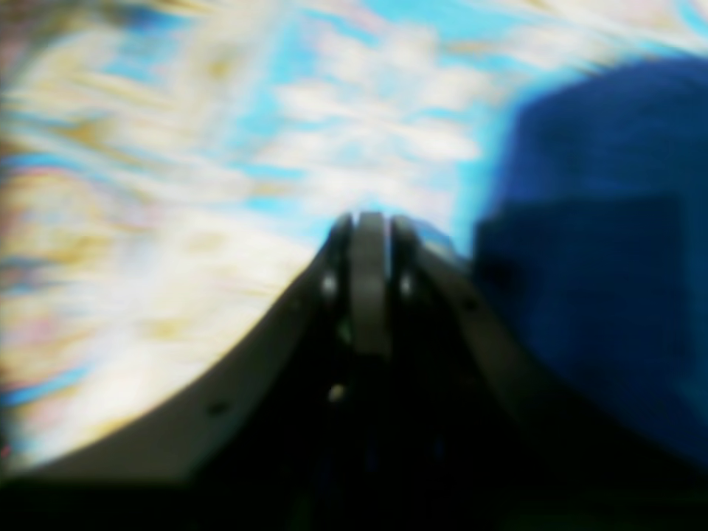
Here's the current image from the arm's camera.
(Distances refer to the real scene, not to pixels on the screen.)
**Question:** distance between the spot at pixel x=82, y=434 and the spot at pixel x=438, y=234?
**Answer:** roughly 137 millimetres

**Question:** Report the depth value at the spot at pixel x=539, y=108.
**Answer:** roughly 115 millimetres

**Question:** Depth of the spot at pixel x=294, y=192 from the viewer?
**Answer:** roughly 130 millimetres

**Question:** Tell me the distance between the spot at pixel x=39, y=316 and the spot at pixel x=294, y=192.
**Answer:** roughly 102 millimetres

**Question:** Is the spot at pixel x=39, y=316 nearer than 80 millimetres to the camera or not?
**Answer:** no

